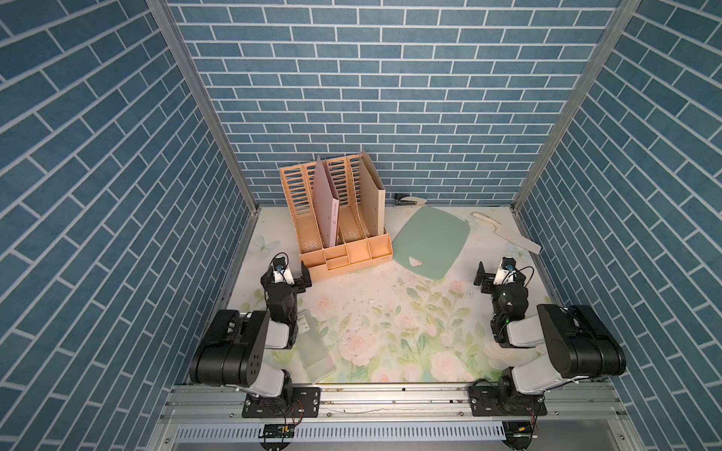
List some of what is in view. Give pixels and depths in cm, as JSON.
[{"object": "pink folder", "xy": [327, 218], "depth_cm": 92.1}, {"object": "black white stapler", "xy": [400, 199], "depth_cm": 122.3}, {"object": "beige folder", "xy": [372, 206], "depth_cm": 97.4}]
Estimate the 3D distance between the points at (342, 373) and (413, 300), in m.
0.319
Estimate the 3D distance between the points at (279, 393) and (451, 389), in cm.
47.0
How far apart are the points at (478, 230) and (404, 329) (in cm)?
53.9
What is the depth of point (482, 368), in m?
0.817
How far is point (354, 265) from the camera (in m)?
0.990
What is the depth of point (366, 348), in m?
0.848
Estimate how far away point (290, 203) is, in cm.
109.6
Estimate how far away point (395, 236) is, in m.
1.124
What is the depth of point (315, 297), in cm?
95.6
